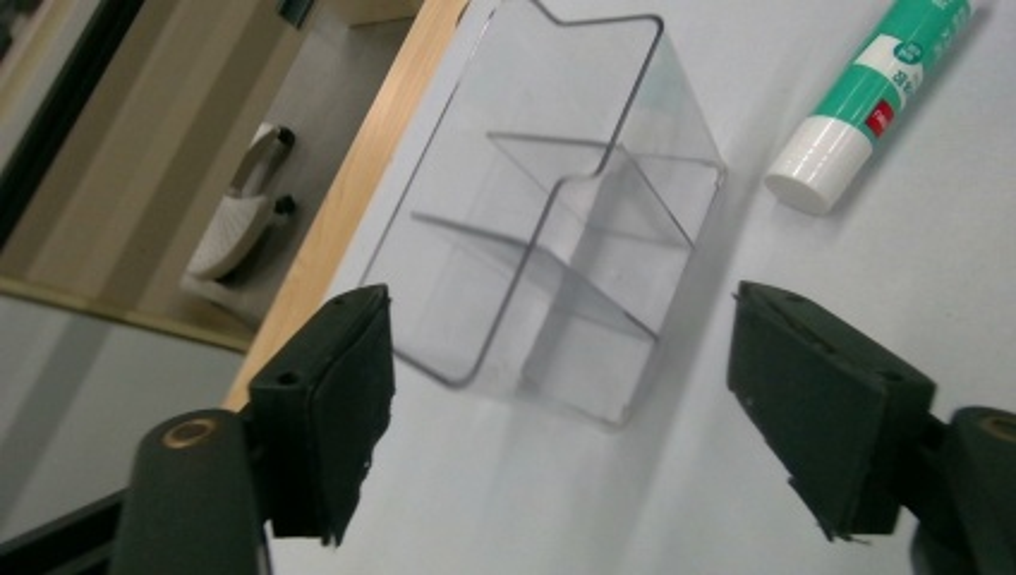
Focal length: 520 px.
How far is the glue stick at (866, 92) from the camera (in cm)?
17.6
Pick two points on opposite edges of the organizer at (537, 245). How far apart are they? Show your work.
Real size ≈ 11.2 cm
Edges: (425, 152), (688, 255)
Size in pixels = sqrt((688 - 425)^2 + (255 - 152)^2) = 282 px
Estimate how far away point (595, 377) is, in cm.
18.4
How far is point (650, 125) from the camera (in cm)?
16.5
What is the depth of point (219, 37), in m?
1.206
